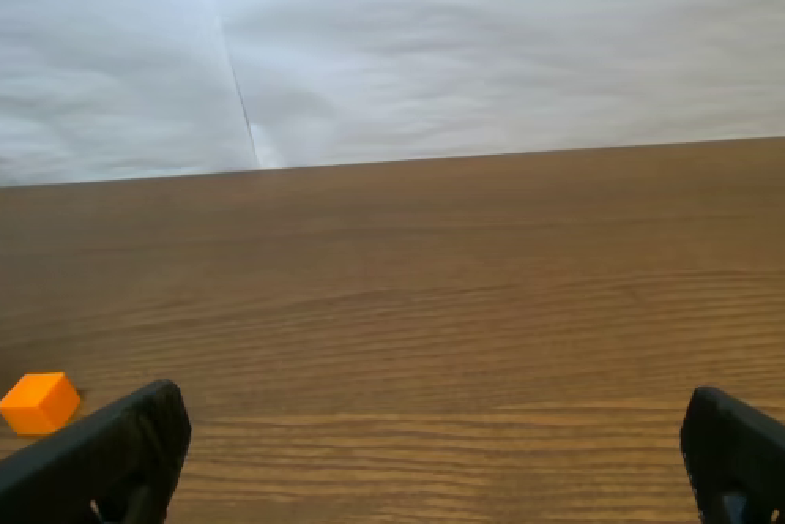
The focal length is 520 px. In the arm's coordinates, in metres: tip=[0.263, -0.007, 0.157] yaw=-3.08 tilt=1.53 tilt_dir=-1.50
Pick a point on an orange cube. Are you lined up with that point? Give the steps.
Orange cube: at (37, 403)
Where the gripper would land if it went straight down: below the picture
Error right in the picture ~ -0.252 m
Error up in the picture ~ 0.143 m
Picture right, in the arm's axes = (cos(yaw), sin(yaw)) = (cos(-3.08), sin(-3.08)) = (-0.998, -0.062)
Picture up, in the arm's axes = (-sin(yaw), cos(yaw)) = (0.062, -0.998)
Move = error right * picture right + error up * picture up = -0.252 * (-0.998, -0.062) + 0.143 * (0.062, -0.998) = (0.260, -0.127) m
Target = tip + move = (0.263, -0.007) + (0.260, -0.127) = (0.523, -0.134) m
Length of the move = sqrt(0.260**2 + (-0.127)**2) = 0.289 m
Lined up (within 0.02 m)? 0.289 >= 0.02, so no
